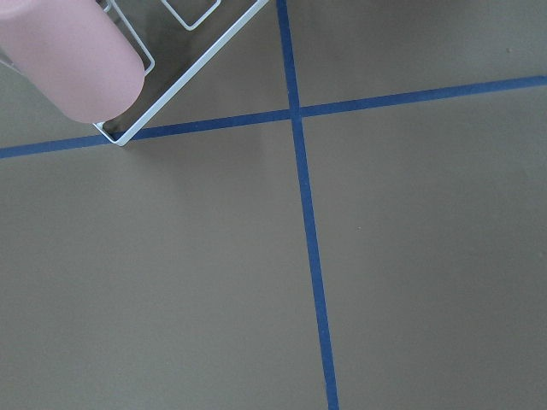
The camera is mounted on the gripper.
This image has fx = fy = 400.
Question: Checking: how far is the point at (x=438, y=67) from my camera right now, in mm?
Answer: 373 millimeters

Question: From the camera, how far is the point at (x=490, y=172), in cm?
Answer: 36.7 centimeters

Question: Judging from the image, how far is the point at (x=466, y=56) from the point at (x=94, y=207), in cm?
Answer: 38.0 centimeters

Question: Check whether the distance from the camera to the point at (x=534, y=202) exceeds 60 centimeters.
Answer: no

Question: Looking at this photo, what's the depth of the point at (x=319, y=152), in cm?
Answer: 37.4 centimeters

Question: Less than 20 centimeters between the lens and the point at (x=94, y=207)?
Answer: no

